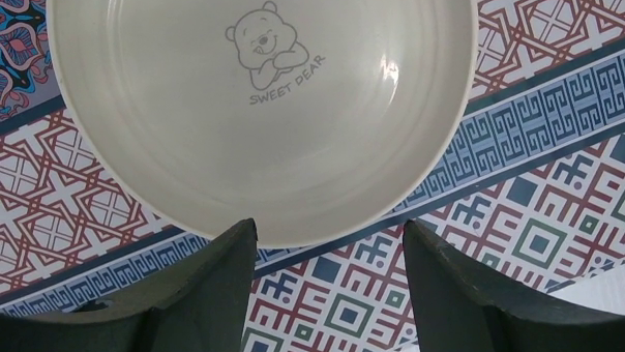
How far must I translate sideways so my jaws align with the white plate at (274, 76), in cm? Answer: Roughly 2.9 centimeters left for the white plate at (274, 76).
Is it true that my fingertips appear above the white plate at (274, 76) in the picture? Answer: No.
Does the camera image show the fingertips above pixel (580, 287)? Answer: Yes.
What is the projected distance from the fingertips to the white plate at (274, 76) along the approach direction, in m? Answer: Roughly 0.095 meters ahead of the tips.
